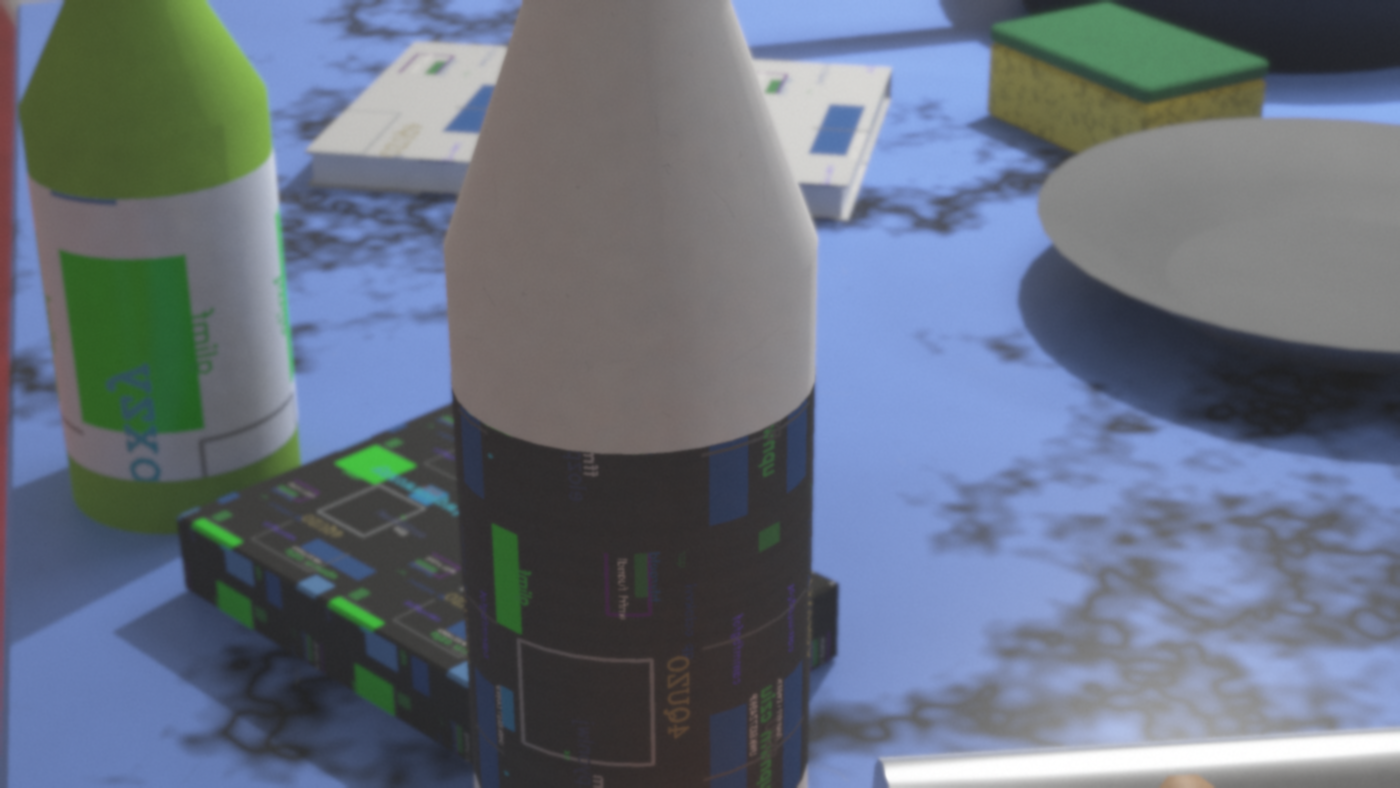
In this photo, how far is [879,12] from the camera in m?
0.958

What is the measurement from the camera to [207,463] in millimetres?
555

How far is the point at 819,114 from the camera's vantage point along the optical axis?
31.58 inches

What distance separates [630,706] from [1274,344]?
312 mm

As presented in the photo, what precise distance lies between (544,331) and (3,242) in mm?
2645

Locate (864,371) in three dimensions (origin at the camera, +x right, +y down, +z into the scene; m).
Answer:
(0.046, -0.006, 0.643)

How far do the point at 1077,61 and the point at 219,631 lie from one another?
39.6 cm

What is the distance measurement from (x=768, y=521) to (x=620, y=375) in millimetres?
39

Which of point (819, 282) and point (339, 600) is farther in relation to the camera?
point (819, 282)

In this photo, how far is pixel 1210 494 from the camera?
57.7cm

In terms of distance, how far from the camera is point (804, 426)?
36.8 cm

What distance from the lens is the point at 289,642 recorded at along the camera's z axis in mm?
509

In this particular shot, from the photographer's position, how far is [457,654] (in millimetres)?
474

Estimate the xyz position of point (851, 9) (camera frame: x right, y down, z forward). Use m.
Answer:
(0.064, -0.162, 0.962)

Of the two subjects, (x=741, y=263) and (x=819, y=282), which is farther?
(x=819, y=282)

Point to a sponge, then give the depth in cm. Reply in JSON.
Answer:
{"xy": [1114, 76], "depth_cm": 77.2}

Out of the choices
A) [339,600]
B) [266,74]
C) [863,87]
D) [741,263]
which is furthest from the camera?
[266,74]

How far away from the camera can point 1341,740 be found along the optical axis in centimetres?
43.4
